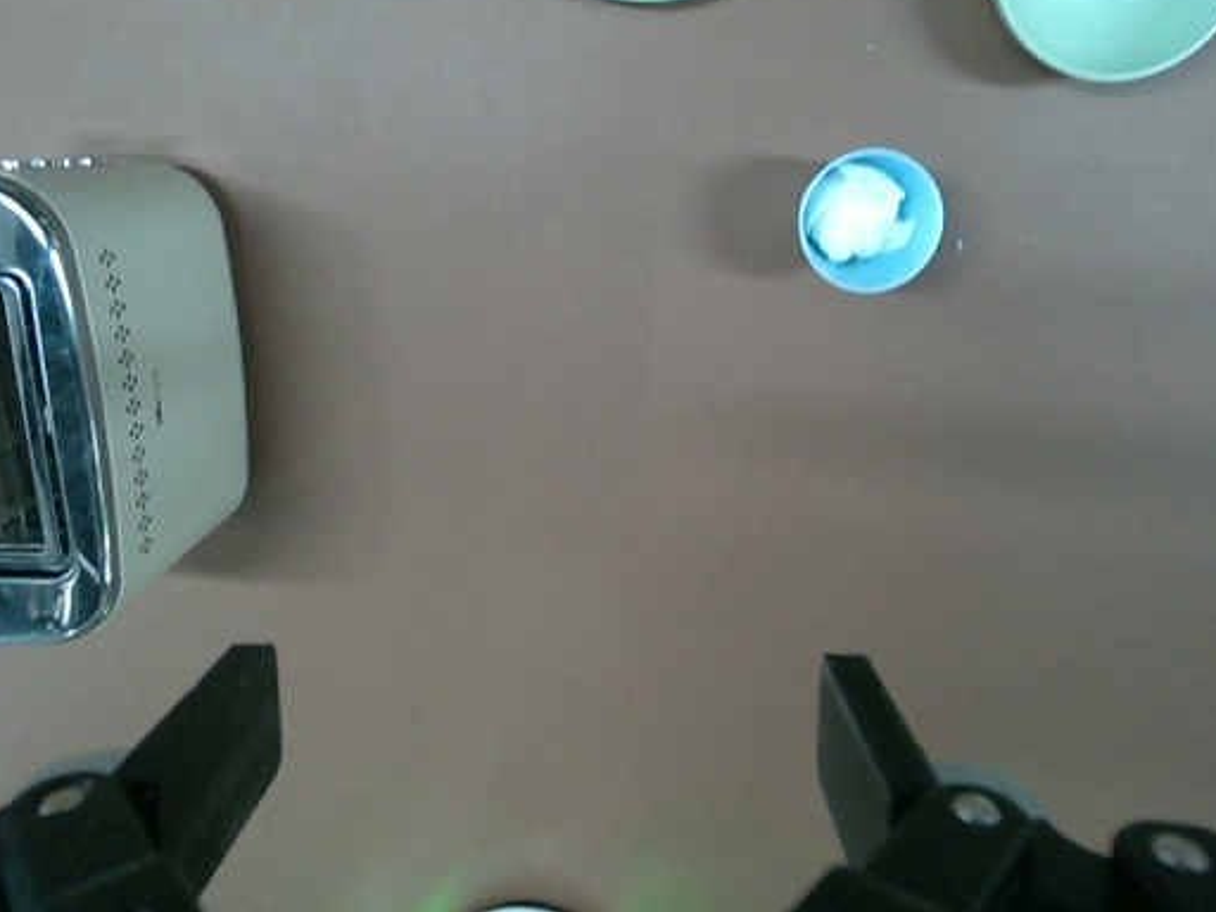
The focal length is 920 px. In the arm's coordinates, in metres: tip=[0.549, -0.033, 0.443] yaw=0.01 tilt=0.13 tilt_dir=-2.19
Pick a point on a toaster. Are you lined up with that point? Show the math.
Toaster: pixel (60, 290)
Where the gripper would land: (643, 319)
Gap right in the image: about -0.280 m
Gap up in the image: about 0.043 m
Image right, in the arm's axes = (cos(yaw), sin(yaw)) = (cos(0.01), sin(0.01)) = (1.000, 0.010)
Image up, in the arm's axes = (-sin(yaw), cos(yaw)) = (-0.010, 1.000)
Move = gap right * image right + gap up * image up = -0.280 * (1.000, 0.010) + 0.043 * (-0.010, 1.000) = (-0.280, 0.040) m
Target = tip + move = (0.549, -0.033) + (-0.280, 0.040) = (0.269, 0.007) m
Length of the move = sqrt((-0.280)^2 + 0.040^2) = 0.283 m
Lined up (within 0.02 m)? 0.283 >= 0.02, so no
